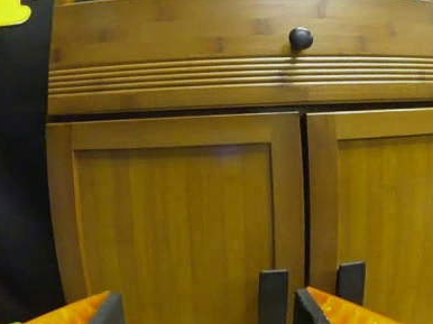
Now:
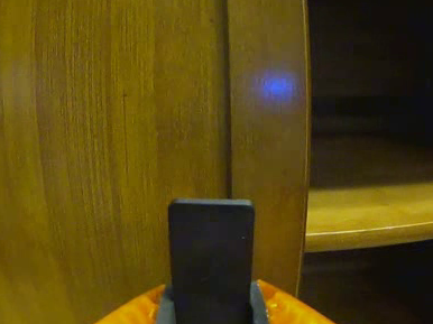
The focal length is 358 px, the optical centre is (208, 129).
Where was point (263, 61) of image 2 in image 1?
[288, 218]
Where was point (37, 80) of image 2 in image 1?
[188, 226]
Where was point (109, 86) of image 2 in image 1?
[224, 230]
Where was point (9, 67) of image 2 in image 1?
[172, 220]
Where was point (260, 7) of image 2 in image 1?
[288, 195]
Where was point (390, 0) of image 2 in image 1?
hidden
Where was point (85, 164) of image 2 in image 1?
[212, 262]
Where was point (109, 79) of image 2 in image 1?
[224, 226]
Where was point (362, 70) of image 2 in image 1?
hidden
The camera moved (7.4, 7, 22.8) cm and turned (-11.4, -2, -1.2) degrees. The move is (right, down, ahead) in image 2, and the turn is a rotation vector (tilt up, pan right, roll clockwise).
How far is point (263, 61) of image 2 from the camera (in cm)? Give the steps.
Same point in image 1: (288, 218)
Lens distortion: too large to triangulate
Estimated depth ≈ 15.4 cm
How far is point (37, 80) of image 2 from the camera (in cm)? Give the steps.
Same point in image 1: (188, 226)
Lens distortion: too large to triangulate
Estimated depth ≈ 16.1 cm
